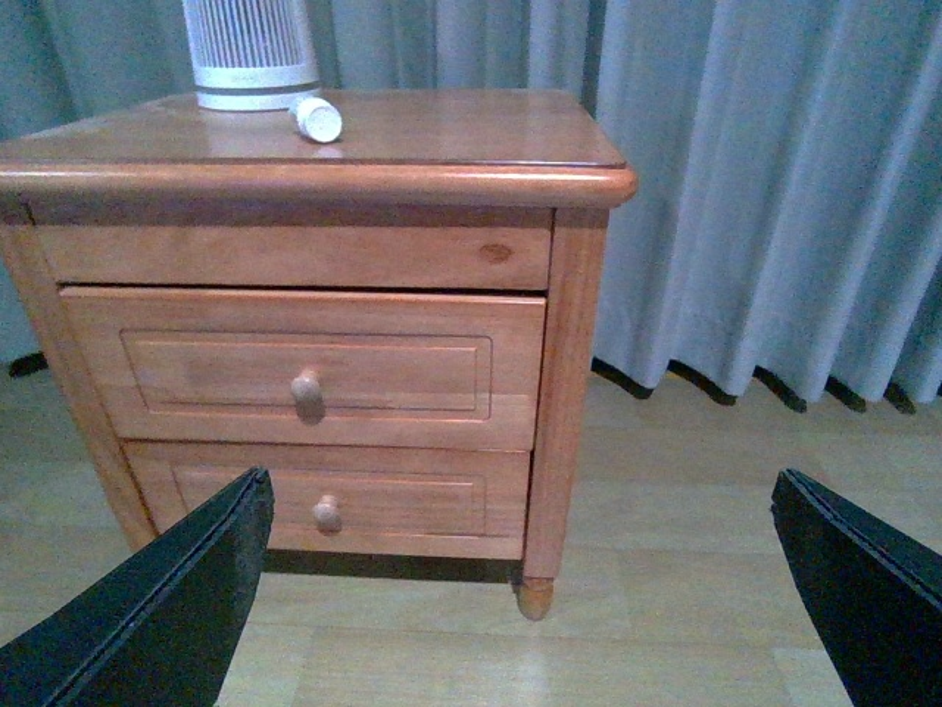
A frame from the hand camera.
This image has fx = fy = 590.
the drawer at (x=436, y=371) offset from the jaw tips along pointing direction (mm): 331
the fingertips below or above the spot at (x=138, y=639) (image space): above
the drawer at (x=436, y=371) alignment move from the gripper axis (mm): left by 37, then down by 177
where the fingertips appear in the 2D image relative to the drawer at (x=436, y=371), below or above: below
